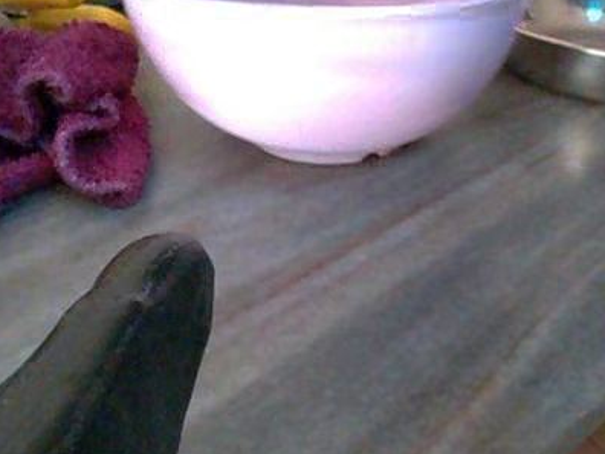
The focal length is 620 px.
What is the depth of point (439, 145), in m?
0.233
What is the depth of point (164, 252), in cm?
8.5
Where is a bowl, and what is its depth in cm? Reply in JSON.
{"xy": [329, 42], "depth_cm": 15.8}
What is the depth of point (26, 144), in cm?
19.9
